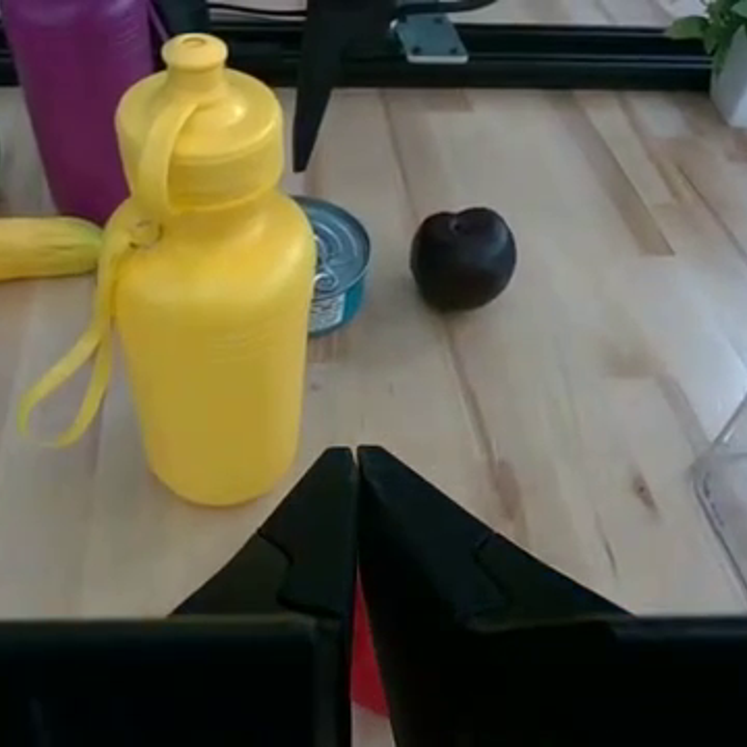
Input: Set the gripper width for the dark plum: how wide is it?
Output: Best guess: 0.055 m.
